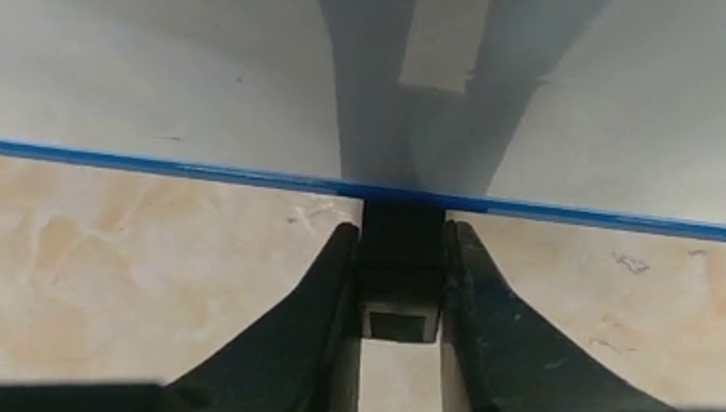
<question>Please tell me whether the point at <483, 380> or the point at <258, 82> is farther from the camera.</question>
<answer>That's the point at <258, 82>.</answer>
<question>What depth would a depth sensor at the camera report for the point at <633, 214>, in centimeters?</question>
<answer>It's 15 cm away.</answer>
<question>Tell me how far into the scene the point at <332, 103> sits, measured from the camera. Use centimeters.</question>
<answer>About 15 cm.</answer>
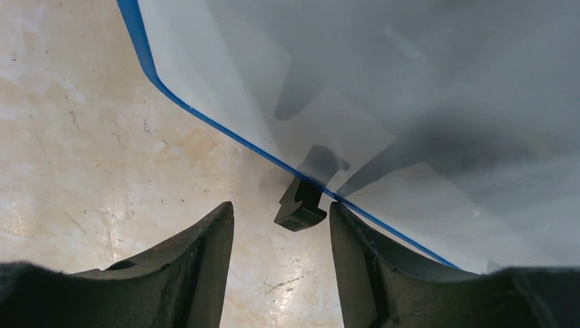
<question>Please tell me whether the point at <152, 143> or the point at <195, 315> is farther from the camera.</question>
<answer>That's the point at <152, 143>.</answer>
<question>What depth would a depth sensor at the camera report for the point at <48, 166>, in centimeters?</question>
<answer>It's 17 cm away.</answer>
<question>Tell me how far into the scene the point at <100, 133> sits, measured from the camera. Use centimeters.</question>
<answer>About 16 cm.</answer>
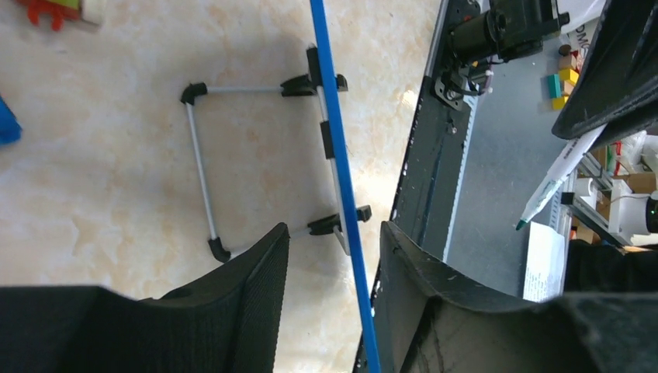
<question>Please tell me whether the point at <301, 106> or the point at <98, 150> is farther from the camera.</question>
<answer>That's the point at <301, 106>.</answer>
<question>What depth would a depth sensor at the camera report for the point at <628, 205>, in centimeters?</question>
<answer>It's 89 cm away.</answer>
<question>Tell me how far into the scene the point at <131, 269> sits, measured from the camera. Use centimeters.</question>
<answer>About 26 cm.</answer>
